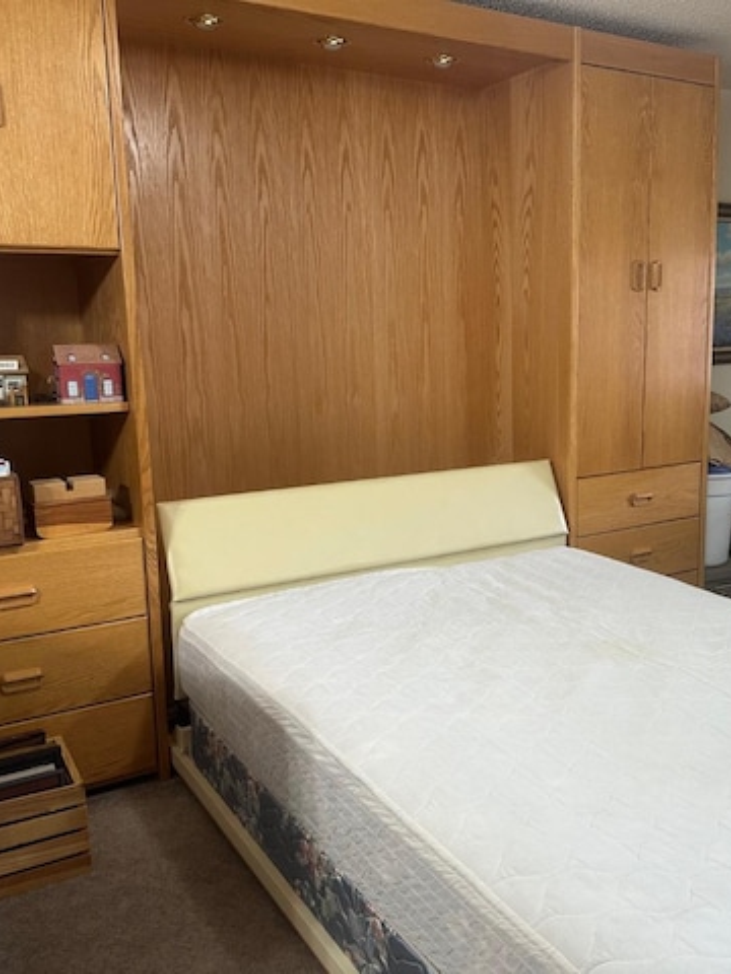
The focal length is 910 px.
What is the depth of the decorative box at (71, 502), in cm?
243.9
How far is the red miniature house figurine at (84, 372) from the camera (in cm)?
240.2
